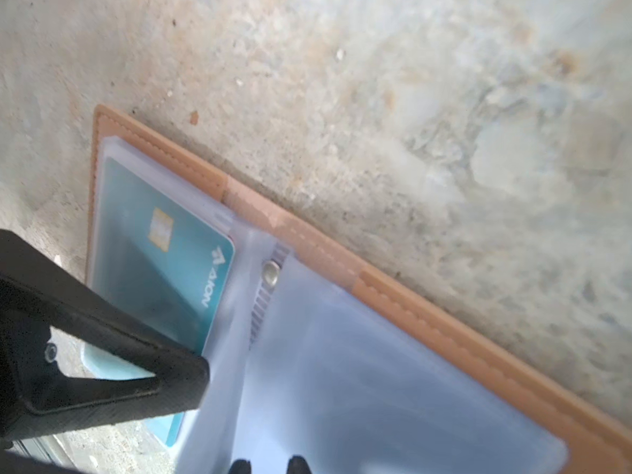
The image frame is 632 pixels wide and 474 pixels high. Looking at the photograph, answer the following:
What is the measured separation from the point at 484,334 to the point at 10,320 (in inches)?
5.31

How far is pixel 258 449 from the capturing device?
11.0 centimetres

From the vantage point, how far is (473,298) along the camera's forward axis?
77mm

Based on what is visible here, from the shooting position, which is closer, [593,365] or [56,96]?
[593,365]

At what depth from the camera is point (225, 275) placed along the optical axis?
105mm

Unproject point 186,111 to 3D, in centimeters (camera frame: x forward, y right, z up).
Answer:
(10.7, -4.0, 3.5)

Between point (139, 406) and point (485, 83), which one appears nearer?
point (485, 83)

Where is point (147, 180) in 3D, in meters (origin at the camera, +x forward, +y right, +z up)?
(0.114, -0.056, 0.017)

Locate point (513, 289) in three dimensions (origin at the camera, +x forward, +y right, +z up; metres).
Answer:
(0.074, 0.037, -0.010)

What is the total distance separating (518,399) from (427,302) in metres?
0.023

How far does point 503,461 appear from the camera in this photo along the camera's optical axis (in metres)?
0.077

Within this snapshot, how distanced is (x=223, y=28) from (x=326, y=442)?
0.354ft

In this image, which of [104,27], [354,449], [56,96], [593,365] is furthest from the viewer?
[56,96]

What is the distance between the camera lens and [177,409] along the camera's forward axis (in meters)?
0.112

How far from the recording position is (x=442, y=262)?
0.079m

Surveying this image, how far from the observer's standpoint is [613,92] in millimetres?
65

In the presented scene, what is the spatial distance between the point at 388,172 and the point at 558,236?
3.2cm

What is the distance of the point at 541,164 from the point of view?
70 mm

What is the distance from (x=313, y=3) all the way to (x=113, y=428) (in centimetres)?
19.0

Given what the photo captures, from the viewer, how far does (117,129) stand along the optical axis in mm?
123

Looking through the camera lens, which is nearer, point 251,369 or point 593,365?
point 593,365

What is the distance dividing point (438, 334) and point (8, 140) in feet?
0.707

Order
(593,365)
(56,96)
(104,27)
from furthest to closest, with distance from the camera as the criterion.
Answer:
(56,96) → (104,27) → (593,365)
